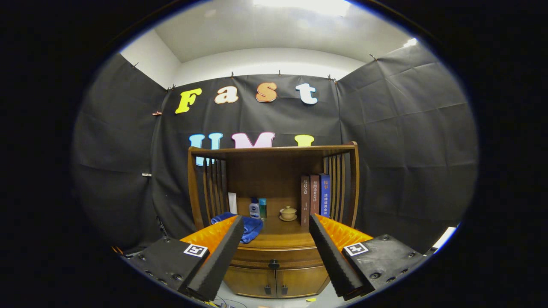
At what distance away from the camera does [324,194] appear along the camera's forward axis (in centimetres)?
55.1

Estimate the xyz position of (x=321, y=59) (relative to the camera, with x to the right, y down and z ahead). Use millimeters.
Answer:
(656, -1710, 1478)

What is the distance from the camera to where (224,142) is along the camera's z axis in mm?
1122

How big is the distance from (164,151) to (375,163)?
182.1 cm

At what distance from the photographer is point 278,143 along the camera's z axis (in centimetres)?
116.4

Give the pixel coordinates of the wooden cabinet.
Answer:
[274,214]

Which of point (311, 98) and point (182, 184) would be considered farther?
point (311, 98)

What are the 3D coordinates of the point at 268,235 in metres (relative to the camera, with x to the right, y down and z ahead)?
(-0.036, 0.354, 0.489)

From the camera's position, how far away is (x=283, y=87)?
134.0 centimetres

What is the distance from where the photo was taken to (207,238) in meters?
0.09

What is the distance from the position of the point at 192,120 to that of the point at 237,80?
2.446ft

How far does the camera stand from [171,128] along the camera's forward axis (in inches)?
42.26

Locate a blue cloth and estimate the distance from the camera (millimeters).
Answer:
(248, 226), 470 millimeters

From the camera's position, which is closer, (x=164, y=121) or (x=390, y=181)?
(x=390, y=181)

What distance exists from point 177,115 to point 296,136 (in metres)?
1.23

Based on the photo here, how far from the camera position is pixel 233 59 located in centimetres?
143.3

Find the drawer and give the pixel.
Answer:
(274, 256)

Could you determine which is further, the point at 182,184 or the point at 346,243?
the point at 182,184

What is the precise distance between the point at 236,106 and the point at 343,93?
1.15m

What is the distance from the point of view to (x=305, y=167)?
749mm
